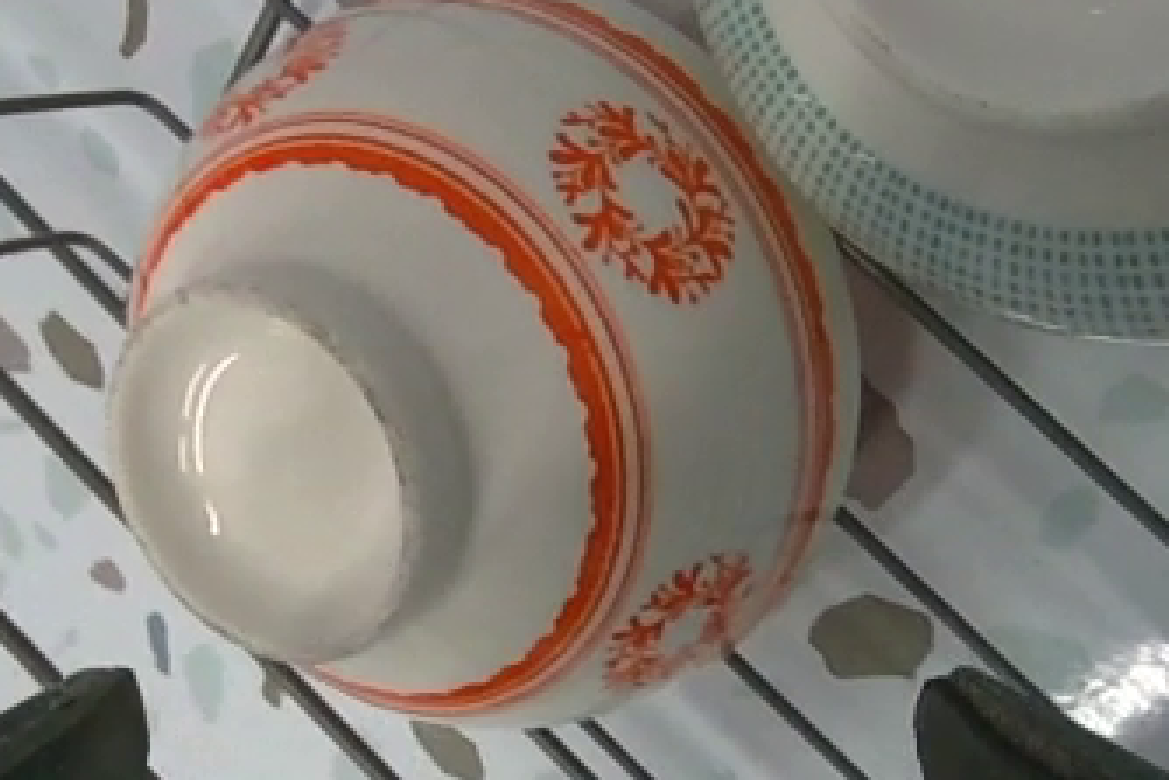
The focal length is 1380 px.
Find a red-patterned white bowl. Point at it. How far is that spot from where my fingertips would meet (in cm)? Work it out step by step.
Where the fingertips would meet: pixel (525, 701), depth ≈ 14.9 cm
Red-patterned white bowl: pixel (491, 390), depth ≈ 16.0 cm
Forward = object depth - fingertip depth = 16.0 - 14.9 = 1.1 cm
Right of the fingertips ≈ -0.4 cm
Down from the fingertips ≈ -3.5 cm
Total distance = √(forward² + right² + down²) = √(1.1² + (-0.4)² + (-3.5)²) = 3.7 cm
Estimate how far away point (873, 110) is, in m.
0.132
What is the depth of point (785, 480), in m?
0.178
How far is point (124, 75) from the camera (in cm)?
26.8
